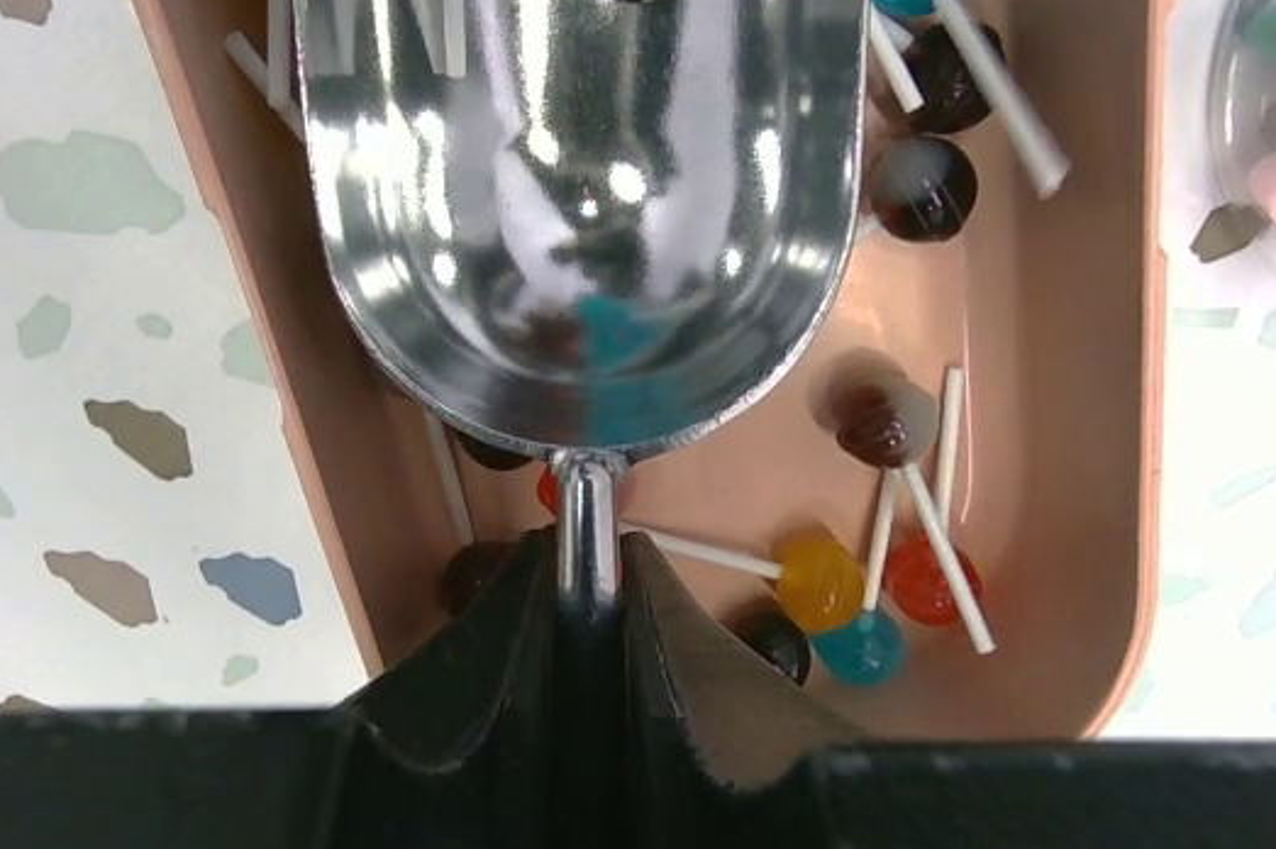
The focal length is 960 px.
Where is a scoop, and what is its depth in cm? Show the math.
Pixel: (591, 235)
Endpoints: (326, 244), (842, 272)
Span in pixels = √((842 - 326)² + (272 - 244)²) = 517 px
True span ≈ 5.7 cm
Distance from the camera = focal length × true span / span in pixels = 960 × 5.7 / 517 = 10.6 cm
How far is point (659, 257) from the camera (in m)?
0.116
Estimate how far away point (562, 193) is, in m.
0.116
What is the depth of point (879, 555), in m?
0.159
